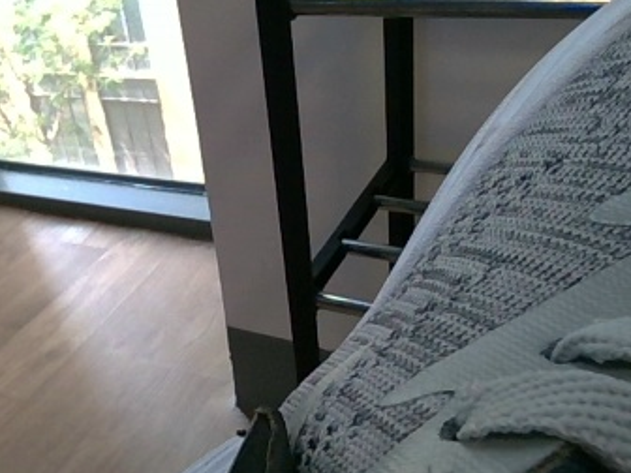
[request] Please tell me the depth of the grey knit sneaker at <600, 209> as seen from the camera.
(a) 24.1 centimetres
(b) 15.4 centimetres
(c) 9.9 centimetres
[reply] (c)
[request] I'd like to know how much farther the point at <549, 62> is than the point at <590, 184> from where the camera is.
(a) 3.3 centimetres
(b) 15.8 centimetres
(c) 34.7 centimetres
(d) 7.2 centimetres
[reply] (a)
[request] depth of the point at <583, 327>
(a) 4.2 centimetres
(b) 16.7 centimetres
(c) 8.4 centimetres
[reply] (c)
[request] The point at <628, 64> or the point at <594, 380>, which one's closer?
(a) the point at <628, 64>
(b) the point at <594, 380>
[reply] (b)
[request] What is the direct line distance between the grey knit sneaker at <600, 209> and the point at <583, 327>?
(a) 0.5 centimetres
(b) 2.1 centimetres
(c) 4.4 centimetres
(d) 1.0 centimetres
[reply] (b)
